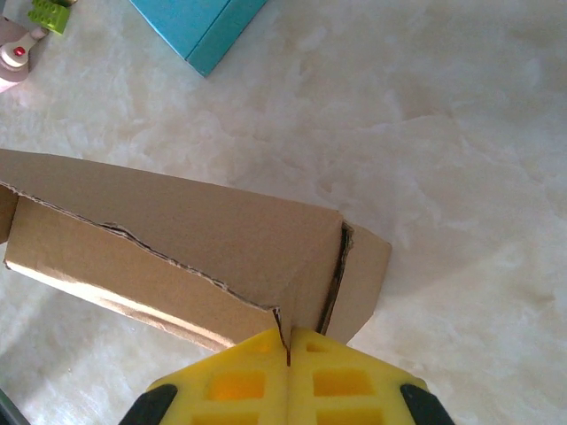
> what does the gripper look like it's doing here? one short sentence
It seems to be gripping the edge of a cardboard box, maybe to move it or fold a flap.
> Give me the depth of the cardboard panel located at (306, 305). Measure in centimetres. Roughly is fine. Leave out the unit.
9
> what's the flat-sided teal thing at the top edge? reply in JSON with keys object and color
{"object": "box", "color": "teal"}
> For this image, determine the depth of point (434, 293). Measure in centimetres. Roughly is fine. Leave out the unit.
23
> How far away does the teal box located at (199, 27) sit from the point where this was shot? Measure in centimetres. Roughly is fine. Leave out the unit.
30
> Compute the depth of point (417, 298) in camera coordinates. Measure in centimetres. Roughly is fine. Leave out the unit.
23
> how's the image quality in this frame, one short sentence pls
The image is reasonably clear and evenly lit, with a bright patch of light on the lower part of the cardboard.
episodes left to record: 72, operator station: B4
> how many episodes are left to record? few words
72 episodes left
